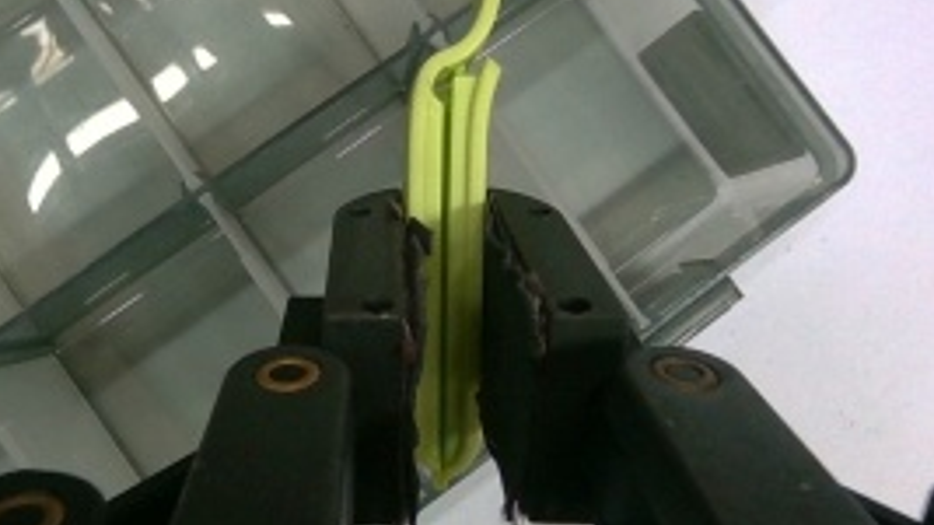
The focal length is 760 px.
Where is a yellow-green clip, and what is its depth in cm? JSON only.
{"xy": [449, 89], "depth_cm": 8.7}
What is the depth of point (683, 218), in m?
0.172
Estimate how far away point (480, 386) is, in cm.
9.1
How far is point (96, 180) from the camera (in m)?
0.166
